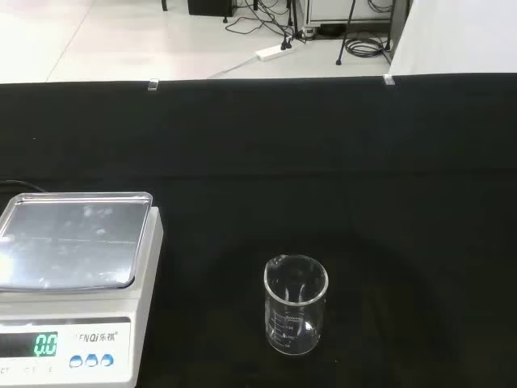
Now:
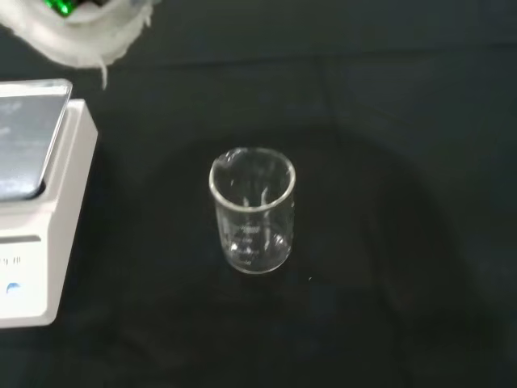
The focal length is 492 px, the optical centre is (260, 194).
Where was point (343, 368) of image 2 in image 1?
out of view
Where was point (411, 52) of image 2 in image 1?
[415, 174]
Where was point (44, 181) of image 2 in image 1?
[134, 274]
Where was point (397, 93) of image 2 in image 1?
[404, 209]
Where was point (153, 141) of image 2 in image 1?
[207, 240]
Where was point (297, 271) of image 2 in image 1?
[326, 355]
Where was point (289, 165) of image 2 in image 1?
[323, 269]
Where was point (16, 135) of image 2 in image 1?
[110, 235]
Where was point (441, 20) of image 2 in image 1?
[439, 148]
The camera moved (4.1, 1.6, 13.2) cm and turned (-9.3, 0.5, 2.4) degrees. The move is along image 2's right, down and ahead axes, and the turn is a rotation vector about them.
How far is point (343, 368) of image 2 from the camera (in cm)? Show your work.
In image 1: out of view, so can't triangulate
Estimated depth ≈ 38.3 cm
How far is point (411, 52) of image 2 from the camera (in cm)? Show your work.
In image 1: (415, 174)
Lens distortion: small
Without the rotation = (415, 174) rotated by (9.3, -0.5, -2.4) degrees = (411, 86)
Disparity in y = 86 − 52 = 34 px
Pixels from centre = 86 − 194 = -108 px
Depth = (focal length × move down − pixels from centre × move ahead) ÷ disparity = (492 × 1.6 − (-108) × 13.2) ÷ 34 = (787.2 − (-1425.6)) ÷ 34 = 2212.8 ÷ 34 = 65.1 cm
